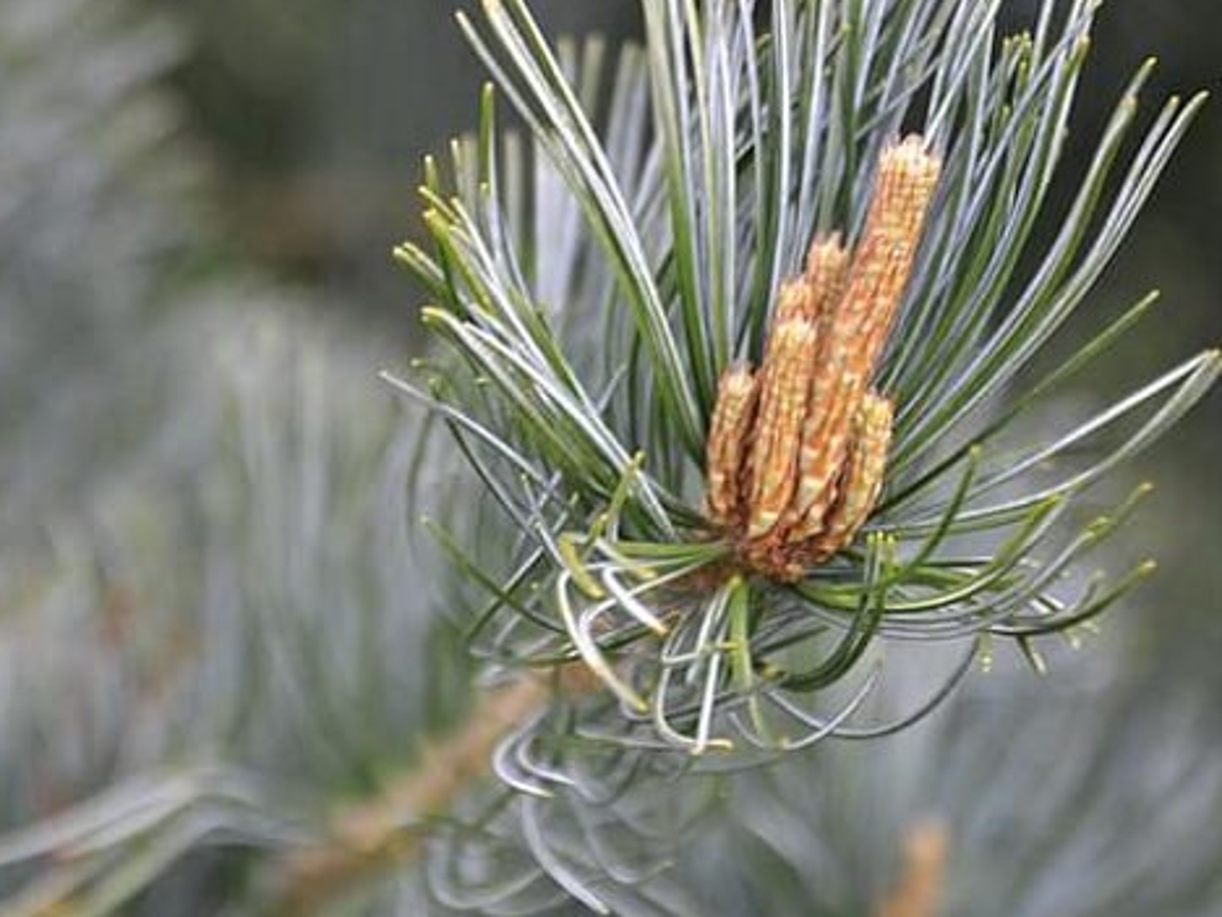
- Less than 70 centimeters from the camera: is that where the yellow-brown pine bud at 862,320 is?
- Yes
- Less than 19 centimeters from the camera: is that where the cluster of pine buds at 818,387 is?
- No
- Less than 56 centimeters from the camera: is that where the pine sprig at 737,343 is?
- Yes
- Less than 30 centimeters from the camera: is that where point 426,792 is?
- No
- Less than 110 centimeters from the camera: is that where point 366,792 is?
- Yes
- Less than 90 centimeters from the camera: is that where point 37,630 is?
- Yes
